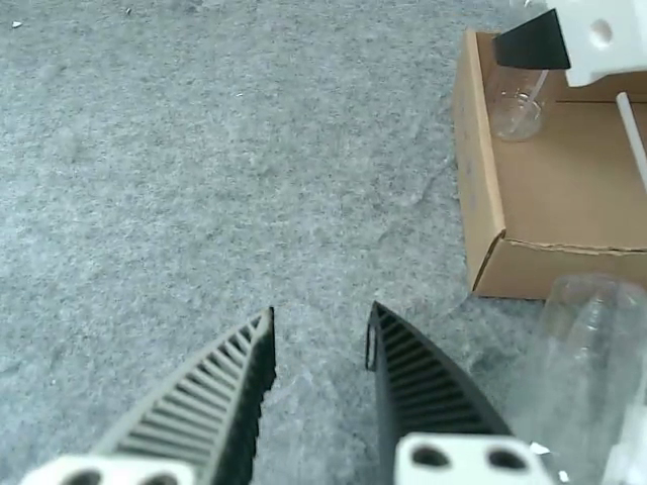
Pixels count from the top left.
larger camera distance pixel [349, 18] or pixel [457, 312] ... Pixel [349, 18].
pixel [457, 312] / pixel [570, 202] distance ... 0.097m.
pixel [570, 202] z-depth ... 0.253m.
pixel [288, 409] range from camera ... 0.198m.
pixel [367, 119] z distance from camera ... 0.306m.
nearer item, pixel [162, 77] vs pixel [403, 308] ... Pixel [403, 308].
